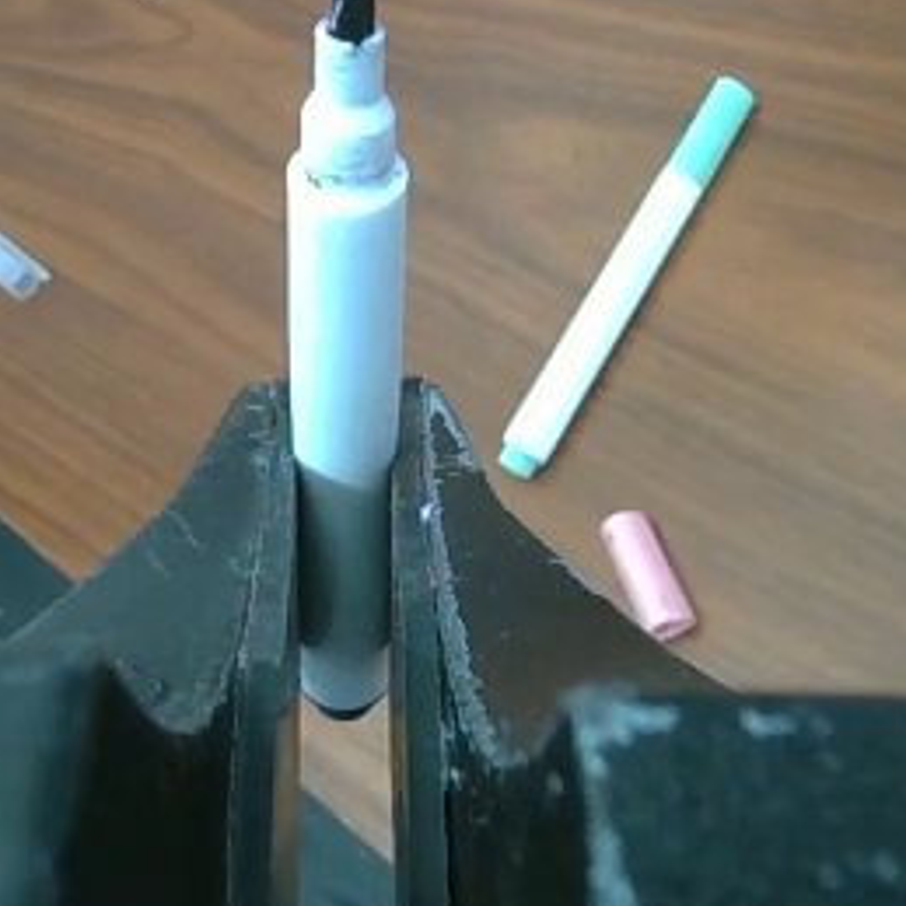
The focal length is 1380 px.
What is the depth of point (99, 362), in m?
0.471
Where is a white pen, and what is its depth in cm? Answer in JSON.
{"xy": [344, 176], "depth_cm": 10.3}
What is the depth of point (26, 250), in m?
0.516
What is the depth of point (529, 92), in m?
0.423
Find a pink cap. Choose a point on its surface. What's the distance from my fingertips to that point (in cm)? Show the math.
Where the fingertips would meet: pixel (347, 418), depth ≈ 14.9 cm
Pink cap: pixel (655, 582), depth ≈ 33.2 cm
Ahead = object depth - fingertip depth = 33.2 - 14.9 = 18.3 cm
Right of the fingertips ≈ 7.3 cm
Down from the fingertips ≈ 6.2 cm
Total distance = √(ahead² + right² + down²) = √(18.3² + 7.3² + 6.2²) = 20.7 cm
